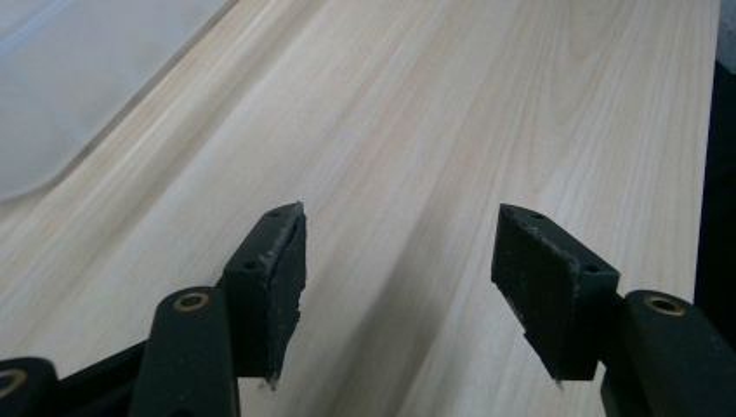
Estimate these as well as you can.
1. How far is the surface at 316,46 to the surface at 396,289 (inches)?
4.3 inches
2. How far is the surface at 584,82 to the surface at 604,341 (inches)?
6.0 inches
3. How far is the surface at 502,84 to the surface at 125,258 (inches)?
6.5 inches
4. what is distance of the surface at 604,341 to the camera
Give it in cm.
6.7 centimetres
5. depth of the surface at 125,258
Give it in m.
0.121 metres
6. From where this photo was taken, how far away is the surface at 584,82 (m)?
0.179 metres
